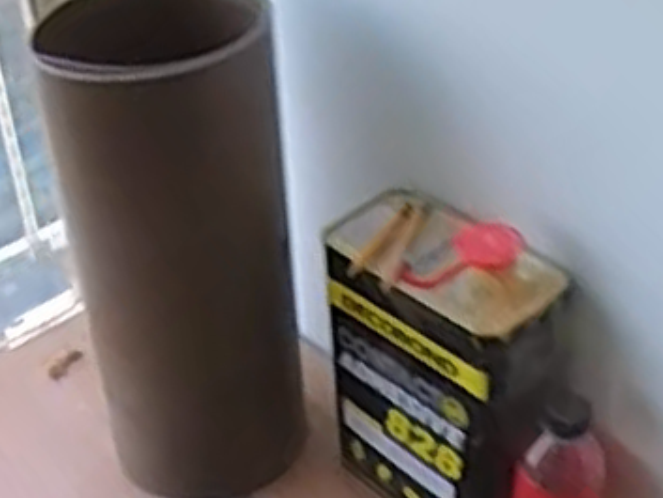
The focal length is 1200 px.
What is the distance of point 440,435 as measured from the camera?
87.4 cm

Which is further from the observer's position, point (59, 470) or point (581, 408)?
point (59, 470)

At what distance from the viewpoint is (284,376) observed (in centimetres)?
100.6

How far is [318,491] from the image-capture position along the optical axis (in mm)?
996

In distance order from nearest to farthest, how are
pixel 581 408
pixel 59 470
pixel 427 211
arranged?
pixel 581 408 < pixel 427 211 < pixel 59 470

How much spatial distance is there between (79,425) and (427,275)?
1.318 feet

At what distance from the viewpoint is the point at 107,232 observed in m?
0.863

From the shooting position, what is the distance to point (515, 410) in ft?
2.767

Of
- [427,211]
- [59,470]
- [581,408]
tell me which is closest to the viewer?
[581,408]

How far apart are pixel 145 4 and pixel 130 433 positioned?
0.359 metres

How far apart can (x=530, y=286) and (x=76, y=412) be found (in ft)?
1.551

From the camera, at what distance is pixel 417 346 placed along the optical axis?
33.66 inches

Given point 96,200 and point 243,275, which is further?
point 243,275

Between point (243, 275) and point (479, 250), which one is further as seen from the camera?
point (243, 275)

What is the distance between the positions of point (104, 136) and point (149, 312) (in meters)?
0.176

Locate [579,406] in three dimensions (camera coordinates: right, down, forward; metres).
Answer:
(0.160, 0.102, 0.807)

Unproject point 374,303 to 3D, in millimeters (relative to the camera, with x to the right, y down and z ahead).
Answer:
(30, 38, 855)

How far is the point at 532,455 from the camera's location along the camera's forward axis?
84.0 centimetres

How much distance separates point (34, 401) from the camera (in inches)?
43.33

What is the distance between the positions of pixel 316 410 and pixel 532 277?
0.940 feet

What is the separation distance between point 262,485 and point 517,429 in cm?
27.7

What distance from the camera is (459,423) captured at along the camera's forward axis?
0.851 m

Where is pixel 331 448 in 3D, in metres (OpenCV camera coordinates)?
(-0.001, 0.164, 1.002)
